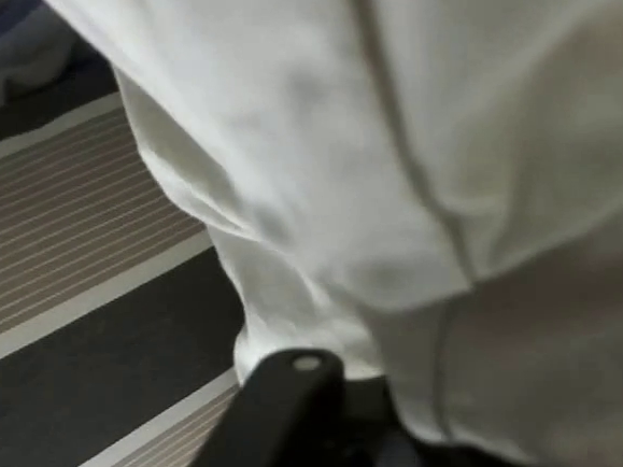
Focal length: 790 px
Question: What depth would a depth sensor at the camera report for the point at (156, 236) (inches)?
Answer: 17.0 inches

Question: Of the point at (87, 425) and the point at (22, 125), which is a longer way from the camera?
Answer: the point at (22, 125)

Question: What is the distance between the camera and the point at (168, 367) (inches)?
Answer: 15.9 inches

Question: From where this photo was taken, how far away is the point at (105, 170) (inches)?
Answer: 17.6 inches

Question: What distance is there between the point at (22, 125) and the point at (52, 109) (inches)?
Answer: 0.8 inches

